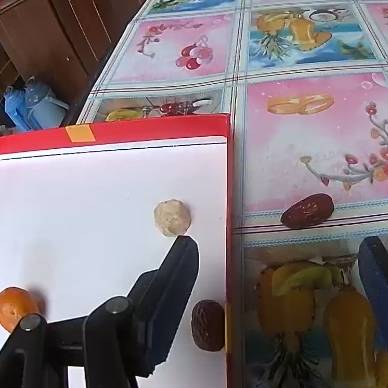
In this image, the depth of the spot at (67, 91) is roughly 1524 mm.
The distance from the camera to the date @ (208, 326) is 158 mm.
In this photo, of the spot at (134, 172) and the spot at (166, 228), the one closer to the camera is the spot at (166, 228).
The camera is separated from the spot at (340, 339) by 146 mm.
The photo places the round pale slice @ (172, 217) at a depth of 195 mm.
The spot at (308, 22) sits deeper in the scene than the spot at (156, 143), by 58 mm.
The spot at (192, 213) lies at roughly 209 mm from the camera.
